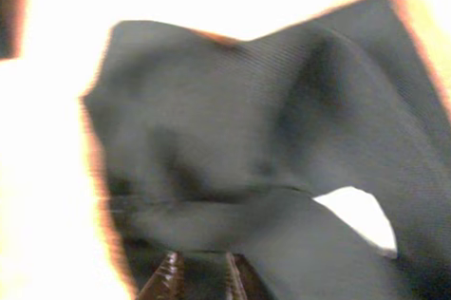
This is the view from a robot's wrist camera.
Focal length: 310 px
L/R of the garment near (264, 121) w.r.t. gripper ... right
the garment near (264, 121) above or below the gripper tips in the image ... above
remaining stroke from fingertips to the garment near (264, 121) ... 10 cm
